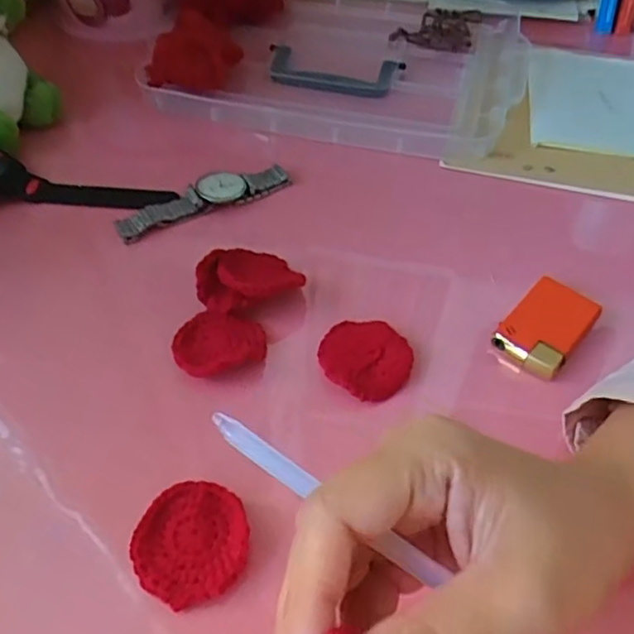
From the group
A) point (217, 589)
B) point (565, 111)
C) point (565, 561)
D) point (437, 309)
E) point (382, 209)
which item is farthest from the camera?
point (437, 309)

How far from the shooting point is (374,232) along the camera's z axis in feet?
2.637

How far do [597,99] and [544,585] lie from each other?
1.441 ft

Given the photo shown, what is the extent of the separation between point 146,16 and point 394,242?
0.396 meters

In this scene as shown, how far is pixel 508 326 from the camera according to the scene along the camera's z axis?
333 mm

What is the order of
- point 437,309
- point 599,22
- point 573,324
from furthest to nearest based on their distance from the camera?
point 437,309
point 599,22
point 573,324

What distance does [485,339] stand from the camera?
0.933 m

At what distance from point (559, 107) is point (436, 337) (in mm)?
479

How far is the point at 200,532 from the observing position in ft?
0.896

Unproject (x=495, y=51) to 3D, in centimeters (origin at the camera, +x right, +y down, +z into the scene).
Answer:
(15.0, -22.4, 52.2)

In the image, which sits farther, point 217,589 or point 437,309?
point 437,309

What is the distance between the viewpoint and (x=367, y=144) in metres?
0.451

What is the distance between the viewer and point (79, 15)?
1.779 feet

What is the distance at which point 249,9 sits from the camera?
0.586 metres

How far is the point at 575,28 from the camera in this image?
56.6 cm

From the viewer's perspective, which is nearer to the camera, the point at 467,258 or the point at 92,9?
the point at 92,9

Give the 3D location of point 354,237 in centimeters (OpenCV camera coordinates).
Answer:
(5.0, -10.7, 82.9)

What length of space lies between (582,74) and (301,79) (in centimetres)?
22.9

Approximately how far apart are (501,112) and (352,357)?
251 mm

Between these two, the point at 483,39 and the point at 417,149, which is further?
the point at 483,39

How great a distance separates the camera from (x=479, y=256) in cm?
82.4

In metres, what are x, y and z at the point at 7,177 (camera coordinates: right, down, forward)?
(-0.205, -0.093, 0.412)
